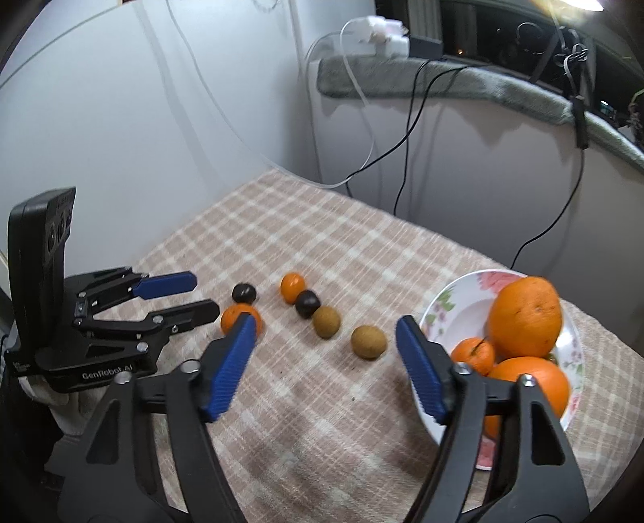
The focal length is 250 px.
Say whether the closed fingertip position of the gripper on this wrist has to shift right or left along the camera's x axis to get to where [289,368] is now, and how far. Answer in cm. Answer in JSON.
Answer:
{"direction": "left", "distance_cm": 3.1}

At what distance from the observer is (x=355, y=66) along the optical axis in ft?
1.07

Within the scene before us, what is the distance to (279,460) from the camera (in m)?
0.14

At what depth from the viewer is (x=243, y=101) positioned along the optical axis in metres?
0.35

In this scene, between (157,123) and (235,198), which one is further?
(235,198)

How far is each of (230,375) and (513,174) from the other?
408 mm

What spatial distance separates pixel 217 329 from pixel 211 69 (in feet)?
1.21

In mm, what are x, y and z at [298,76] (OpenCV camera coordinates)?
(-50, -353, 399)

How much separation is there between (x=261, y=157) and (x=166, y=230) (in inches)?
8.59

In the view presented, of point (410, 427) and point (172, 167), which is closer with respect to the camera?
point (410, 427)

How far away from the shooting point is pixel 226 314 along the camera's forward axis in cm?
20.8

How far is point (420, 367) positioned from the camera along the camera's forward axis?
0.261ft

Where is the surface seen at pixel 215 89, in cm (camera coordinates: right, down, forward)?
(-16.9, -25.9, 29.8)

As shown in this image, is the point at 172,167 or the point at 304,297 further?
the point at 172,167

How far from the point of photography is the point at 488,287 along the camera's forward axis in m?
0.19

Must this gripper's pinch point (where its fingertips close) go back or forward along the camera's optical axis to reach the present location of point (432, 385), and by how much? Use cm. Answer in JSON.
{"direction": "back", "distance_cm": 6.2}

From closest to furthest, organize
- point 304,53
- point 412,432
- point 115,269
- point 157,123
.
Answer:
point 412,432
point 115,269
point 157,123
point 304,53

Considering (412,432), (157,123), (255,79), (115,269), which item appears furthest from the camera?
(255,79)

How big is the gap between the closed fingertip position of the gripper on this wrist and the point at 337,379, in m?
0.09

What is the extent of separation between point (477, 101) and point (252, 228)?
1.211 feet

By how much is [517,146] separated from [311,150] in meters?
0.42

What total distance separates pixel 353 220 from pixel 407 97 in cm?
22.2

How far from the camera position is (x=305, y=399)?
0.573 ft

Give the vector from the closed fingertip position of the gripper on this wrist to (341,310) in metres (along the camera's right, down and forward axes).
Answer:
(0.015, 0.017, 0.100)

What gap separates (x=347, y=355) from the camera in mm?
198

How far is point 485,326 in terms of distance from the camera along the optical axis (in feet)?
0.61

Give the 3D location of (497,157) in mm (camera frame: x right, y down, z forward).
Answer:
(258, -143, 281)
